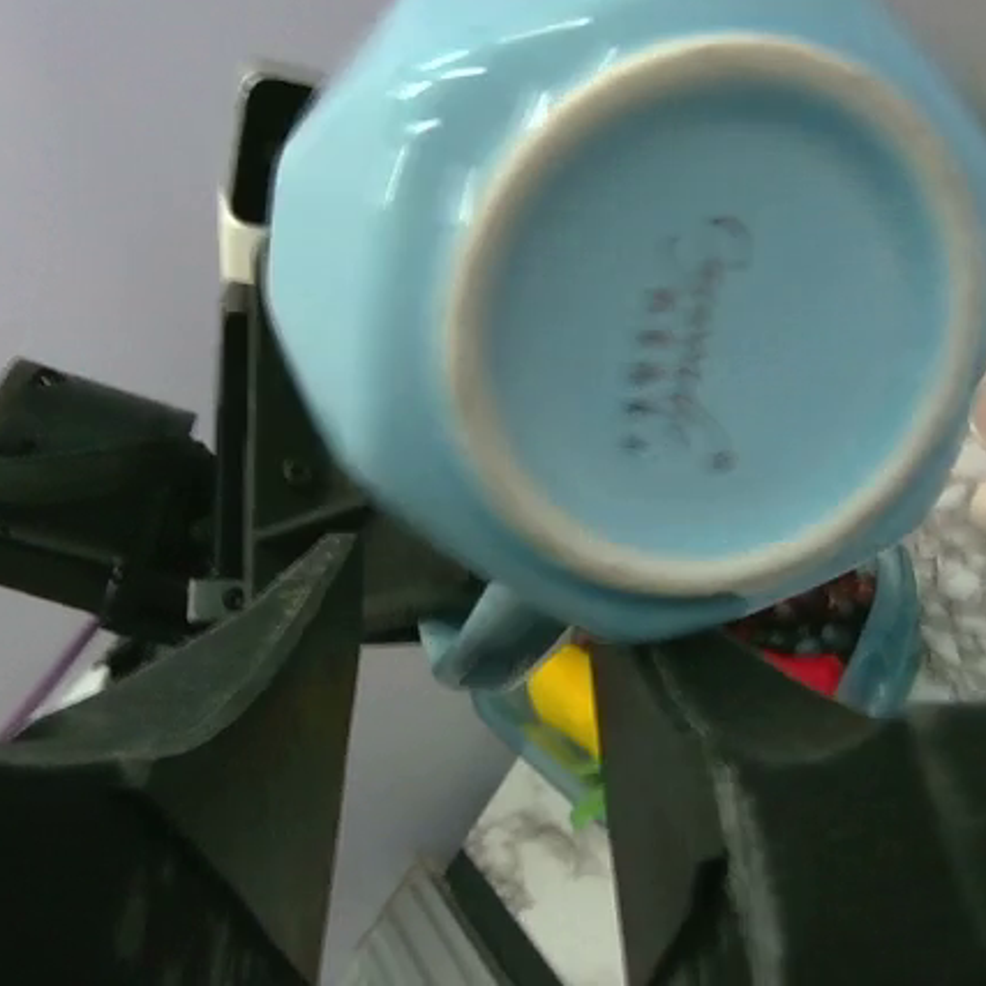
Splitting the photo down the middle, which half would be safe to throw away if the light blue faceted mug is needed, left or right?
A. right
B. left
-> B. left
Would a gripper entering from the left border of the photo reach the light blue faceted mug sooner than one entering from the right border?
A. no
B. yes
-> A. no
